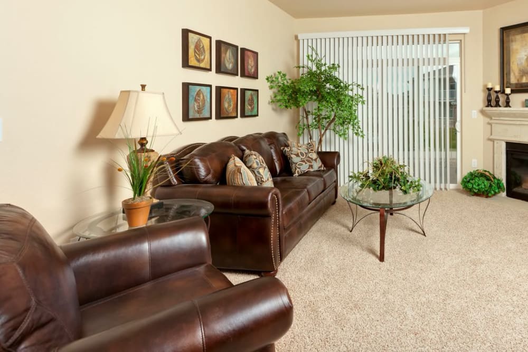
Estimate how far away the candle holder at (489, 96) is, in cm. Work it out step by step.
Endpoints: (489, 86), (488, 107)
Physical span ≈ 30.2 cm
Span in the image = √((489 - 488)² + (107 - 86)²) = 21 px
Focal length ≈ 390 px
Distance from the camera = focal length × physical span / span in the image = 390 × 30.2 / 21 = 560.9 cm
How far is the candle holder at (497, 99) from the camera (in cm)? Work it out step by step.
Endpoints: (497, 90), (497, 107)
Physical span ≈ 24.5 cm
Span in the image = 107 - 90 = 17 px
Distance from the camera = focal length × physical span / span in the image = 390 × 24.5 / 17 = 562.1 cm
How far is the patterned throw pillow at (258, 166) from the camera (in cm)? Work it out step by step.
Endpoints: (247, 150), (269, 186)
Physical span ≈ 38.9 cm
Span in the image = √((269 - 247)² + (186 - 150)²) = 42 px
Distance from the camera = focal length × physical span / span in the image = 390 × 38.9 / 42 = 361.2 cm
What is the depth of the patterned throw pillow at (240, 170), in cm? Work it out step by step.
Endpoints: (225, 180), (256, 181)
Physical span ≈ 24.5 cm
Span in the image = √((256 - 225)² + (181 - 180)²) = 31 px
Distance from the camera = focal length × physical span / span in the image = 390 × 24.5 / 31 = 308.2 cm
